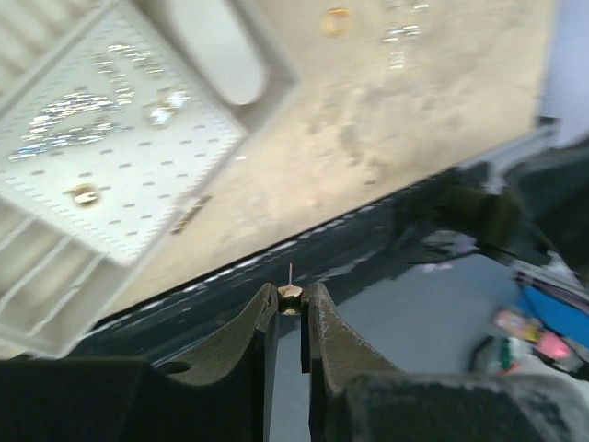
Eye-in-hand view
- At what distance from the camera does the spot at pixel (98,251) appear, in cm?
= 23.2
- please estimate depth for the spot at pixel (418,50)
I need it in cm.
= 42.2
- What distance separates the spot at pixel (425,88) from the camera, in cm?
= 45.0
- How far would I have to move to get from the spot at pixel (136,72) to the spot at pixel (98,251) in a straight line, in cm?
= 10.2
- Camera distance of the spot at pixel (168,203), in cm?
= 24.4
